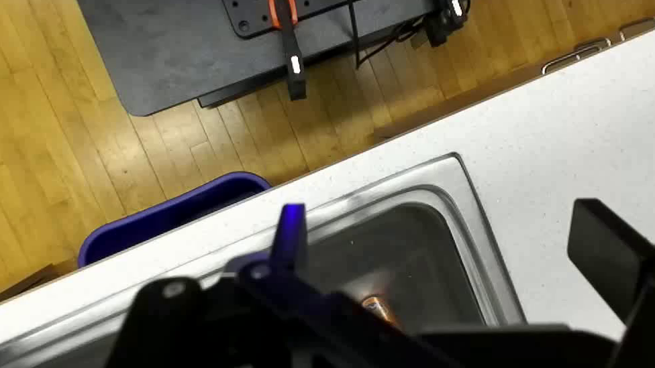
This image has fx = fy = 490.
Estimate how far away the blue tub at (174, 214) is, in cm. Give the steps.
Physical size ~ 36.7 cm
Edges: (79, 252), (260, 176)
Size in pixels = sqrt((260 - 79)**2 + (252 - 176)**2) = 196 px
Depth = focal length * physical size / size in pixels = 490 * 36.7 / 196 = 91.8 cm
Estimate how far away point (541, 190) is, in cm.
63.7
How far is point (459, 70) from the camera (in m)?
1.511
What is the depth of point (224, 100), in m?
1.390
